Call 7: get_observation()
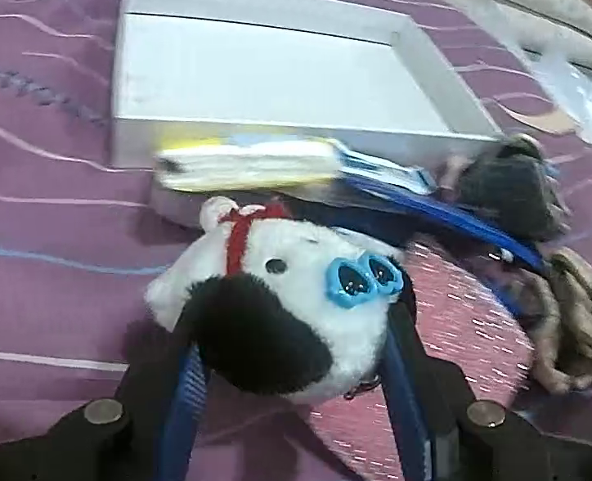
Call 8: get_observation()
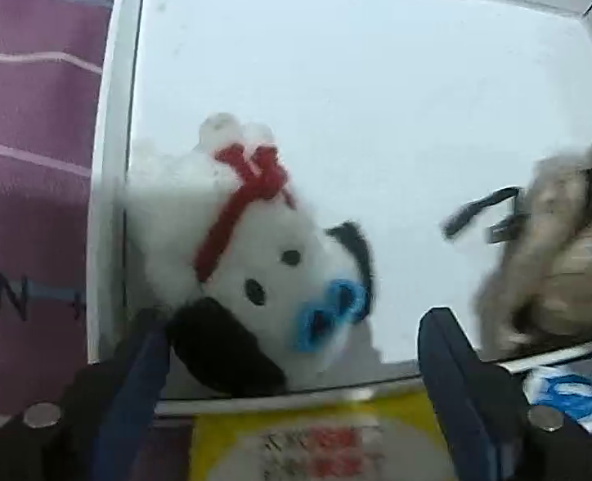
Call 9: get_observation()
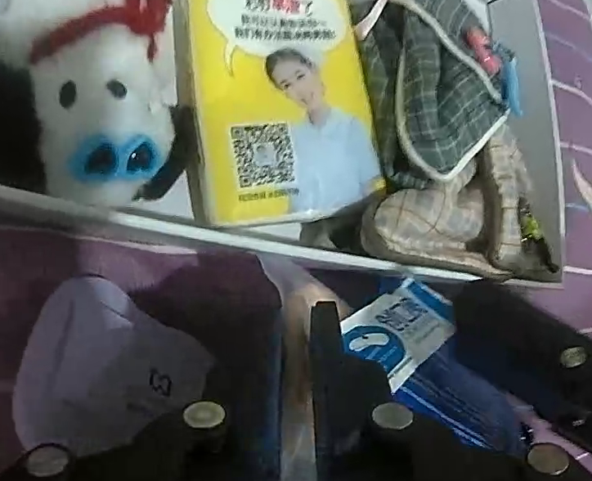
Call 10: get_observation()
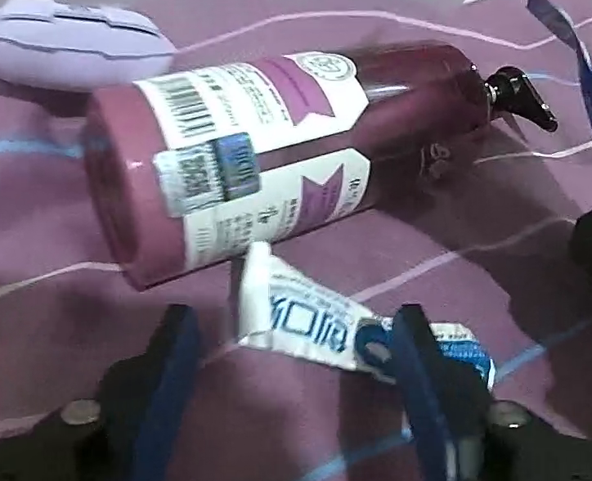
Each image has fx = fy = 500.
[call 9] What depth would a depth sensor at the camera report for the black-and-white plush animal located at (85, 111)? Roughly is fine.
4 in
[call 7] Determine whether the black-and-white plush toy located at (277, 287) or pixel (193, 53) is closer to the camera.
the black-and-white plush toy located at (277, 287)
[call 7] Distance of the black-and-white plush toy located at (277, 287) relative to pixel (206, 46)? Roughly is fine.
13 in
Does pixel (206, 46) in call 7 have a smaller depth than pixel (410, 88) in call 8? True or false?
false
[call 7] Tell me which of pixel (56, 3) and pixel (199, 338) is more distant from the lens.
pixel (56, 3)
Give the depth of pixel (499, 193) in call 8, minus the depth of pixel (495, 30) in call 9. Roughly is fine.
-4 in
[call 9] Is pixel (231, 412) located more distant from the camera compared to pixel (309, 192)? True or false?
false
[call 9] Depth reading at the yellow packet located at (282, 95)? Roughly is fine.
6 in
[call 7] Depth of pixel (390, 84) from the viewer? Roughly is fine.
17 in
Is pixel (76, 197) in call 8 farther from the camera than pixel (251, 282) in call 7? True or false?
true
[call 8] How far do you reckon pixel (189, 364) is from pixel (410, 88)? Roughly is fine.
6 in
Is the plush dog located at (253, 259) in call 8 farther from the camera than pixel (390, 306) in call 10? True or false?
false
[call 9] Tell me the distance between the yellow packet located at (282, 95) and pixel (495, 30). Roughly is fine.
8 in
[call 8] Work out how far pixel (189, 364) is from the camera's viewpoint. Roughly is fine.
5 in
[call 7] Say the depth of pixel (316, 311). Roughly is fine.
4 in
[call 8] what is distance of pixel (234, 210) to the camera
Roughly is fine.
5 in
